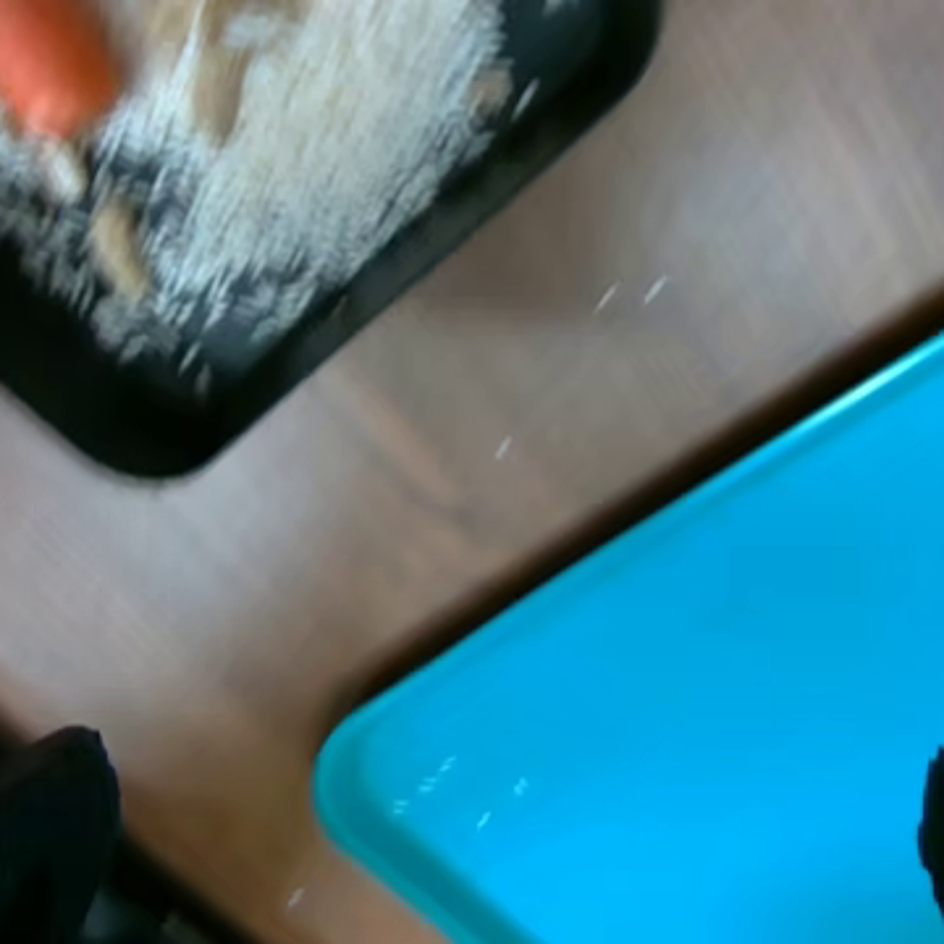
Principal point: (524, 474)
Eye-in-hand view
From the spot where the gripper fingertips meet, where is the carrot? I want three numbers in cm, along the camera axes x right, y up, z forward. (-10.8, 13.0, 9.2)
